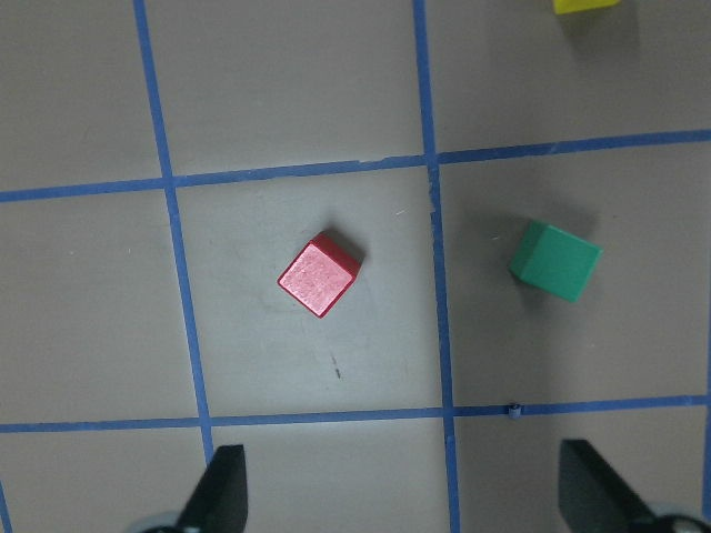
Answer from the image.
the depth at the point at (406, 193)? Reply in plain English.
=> It's about 459 millimeters away.
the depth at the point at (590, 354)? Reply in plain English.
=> It's about 481 millimeters away.
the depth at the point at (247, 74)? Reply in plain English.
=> It's about 445 millimeters away.
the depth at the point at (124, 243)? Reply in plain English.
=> It's about 490 millimeters away.
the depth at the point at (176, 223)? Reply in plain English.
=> It's about 481 millimeters away.
